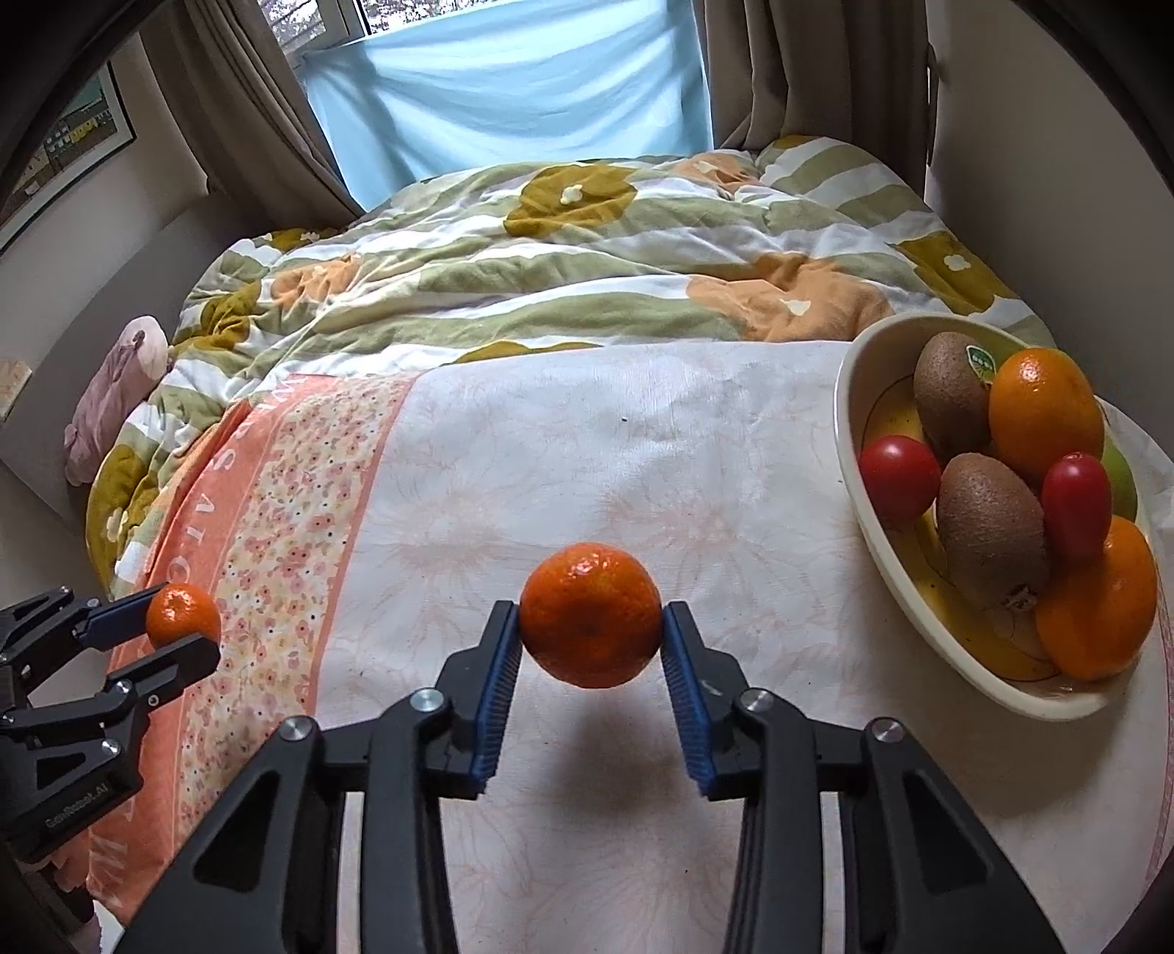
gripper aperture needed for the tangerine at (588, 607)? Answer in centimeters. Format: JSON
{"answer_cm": 3.6}
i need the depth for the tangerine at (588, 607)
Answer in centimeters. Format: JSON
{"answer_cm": 10.4}
